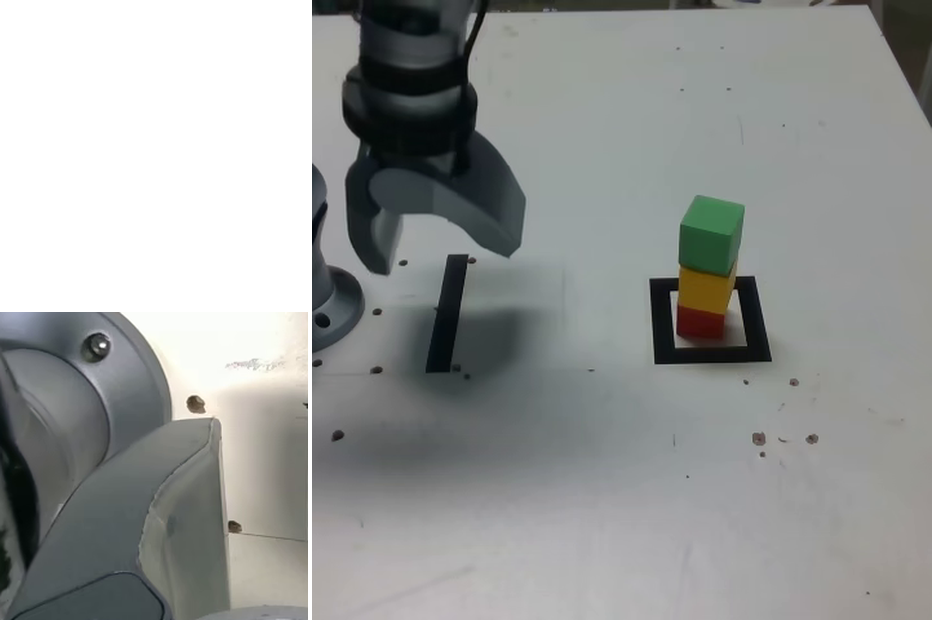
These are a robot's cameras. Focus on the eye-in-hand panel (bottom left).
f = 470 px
depth from camera for pixel (290, 382) Roughly 7.6 inches from the viewpoint.
Between pixel (263, 447) and pixel (290, 382), what's the distance? Close to 1.4 inches.
How far does pixel (104, 451) lie from the point of view of this shot? About 8.5 inches.
